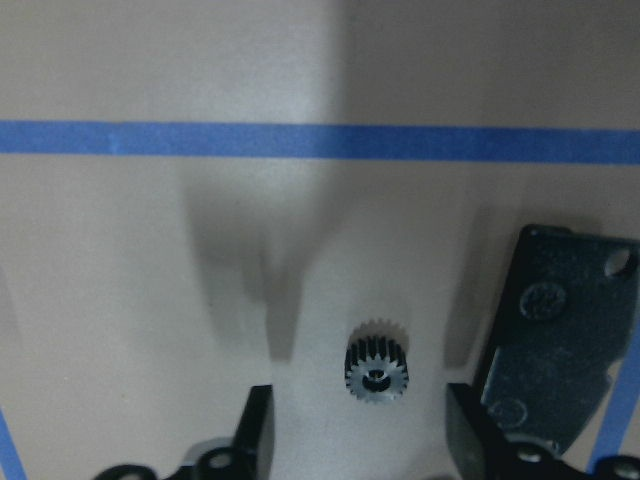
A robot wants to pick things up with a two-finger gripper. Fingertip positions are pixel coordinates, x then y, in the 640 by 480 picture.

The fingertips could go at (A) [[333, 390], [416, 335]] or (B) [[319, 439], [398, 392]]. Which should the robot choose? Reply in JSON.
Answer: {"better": "A", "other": "finger_hits_object"}

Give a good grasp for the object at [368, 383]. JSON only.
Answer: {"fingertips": [[313, 370], [437, 362]]}

